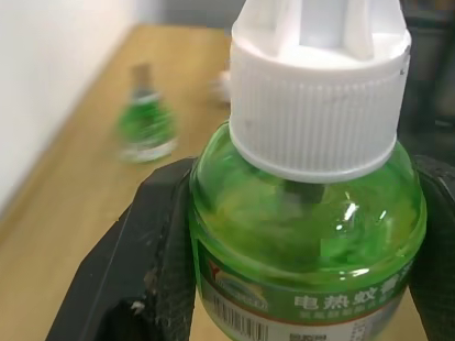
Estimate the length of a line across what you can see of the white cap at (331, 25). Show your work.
True span ≈ 2.4 cm
Opposite edges: (234, 25), (404, 25)
Span in the image = 404 − 234 = 170 px
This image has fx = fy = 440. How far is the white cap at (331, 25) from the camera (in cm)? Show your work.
Distance from the camera = focal length × true span ÷ span in the image = 440 × 2.4 ÷ 170 = 6.2 cm
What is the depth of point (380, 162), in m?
0.066
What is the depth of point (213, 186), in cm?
7.1
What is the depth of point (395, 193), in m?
0.069
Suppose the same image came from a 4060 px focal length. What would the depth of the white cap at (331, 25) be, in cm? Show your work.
Distance from the camera = focal length × true span ÷ span in the image = 4060 × 2.4 ÷ 170 = 57.3 cm
